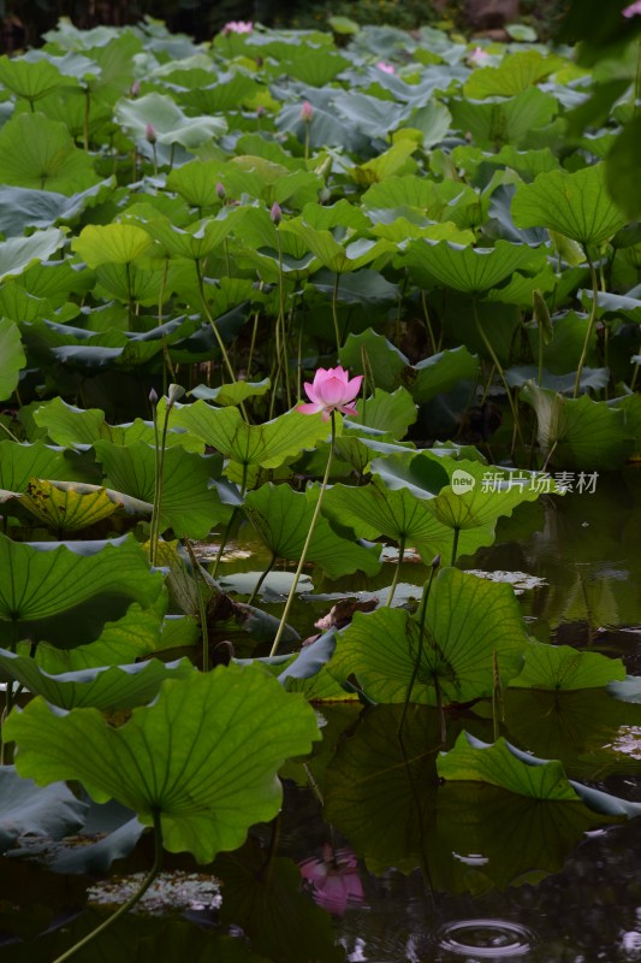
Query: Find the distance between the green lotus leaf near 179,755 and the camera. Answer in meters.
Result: 2.961 m.
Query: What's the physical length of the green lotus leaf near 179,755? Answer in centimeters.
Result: 44.0 cm.
